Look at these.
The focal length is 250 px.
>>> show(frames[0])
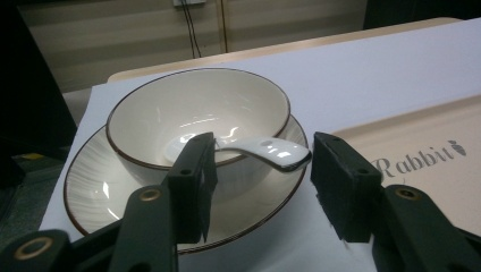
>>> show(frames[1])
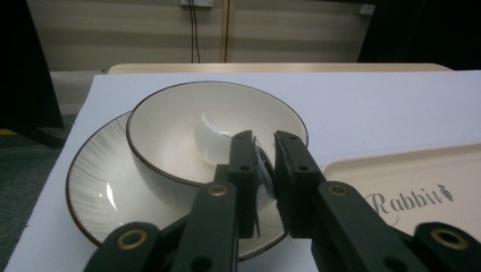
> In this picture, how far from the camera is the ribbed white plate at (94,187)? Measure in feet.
0.6
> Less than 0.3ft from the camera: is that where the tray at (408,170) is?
no
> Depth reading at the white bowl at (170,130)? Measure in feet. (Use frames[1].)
0.6
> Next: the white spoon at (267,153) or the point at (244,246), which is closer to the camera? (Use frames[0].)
white spoon at (267,153)
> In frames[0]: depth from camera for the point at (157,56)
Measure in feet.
4.2
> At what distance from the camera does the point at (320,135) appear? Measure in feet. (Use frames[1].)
0.9
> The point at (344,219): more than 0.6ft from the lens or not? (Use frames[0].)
no
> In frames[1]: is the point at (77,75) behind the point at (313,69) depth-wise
yes
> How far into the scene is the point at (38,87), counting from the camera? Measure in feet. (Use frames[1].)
3.2
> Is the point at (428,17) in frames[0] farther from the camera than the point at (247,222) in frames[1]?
yes
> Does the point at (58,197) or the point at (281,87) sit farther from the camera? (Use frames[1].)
point at (281,87)
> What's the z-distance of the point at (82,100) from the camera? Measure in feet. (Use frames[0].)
4.4
